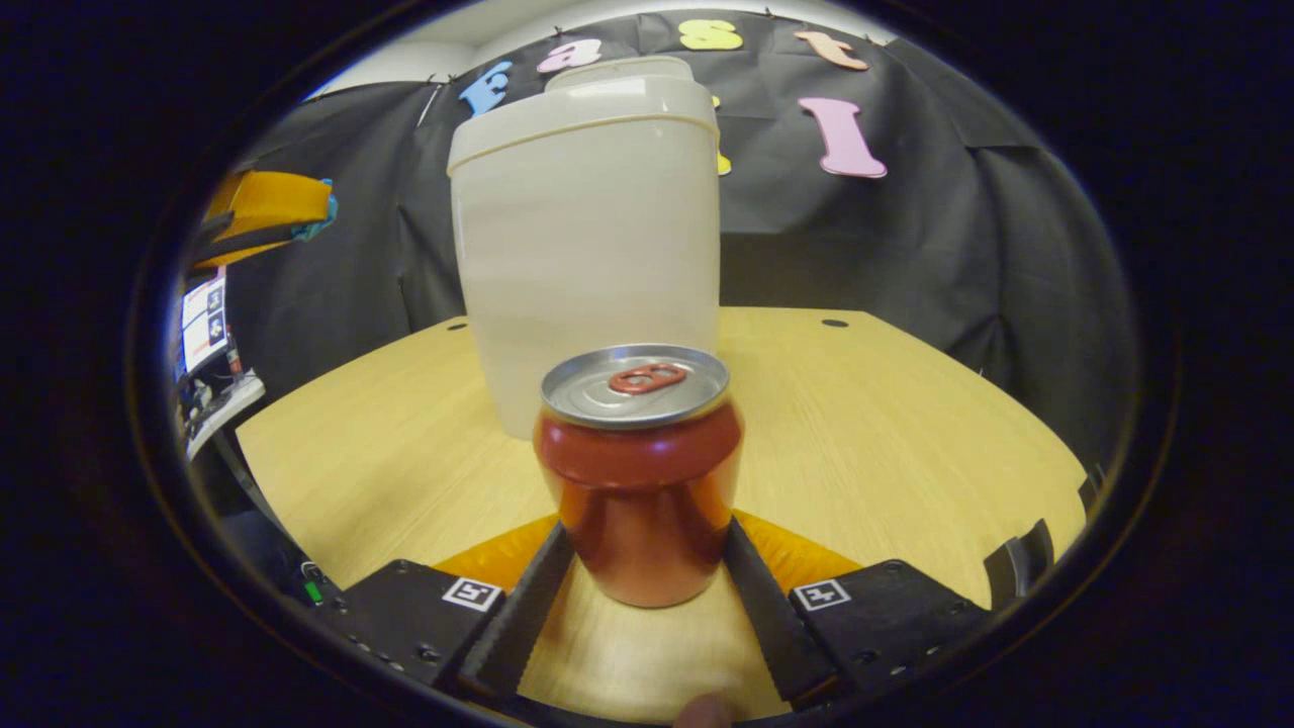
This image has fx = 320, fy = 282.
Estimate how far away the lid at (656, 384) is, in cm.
9.5
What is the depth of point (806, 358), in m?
0.382
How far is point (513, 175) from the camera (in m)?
0.155
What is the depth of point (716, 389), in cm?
8.8
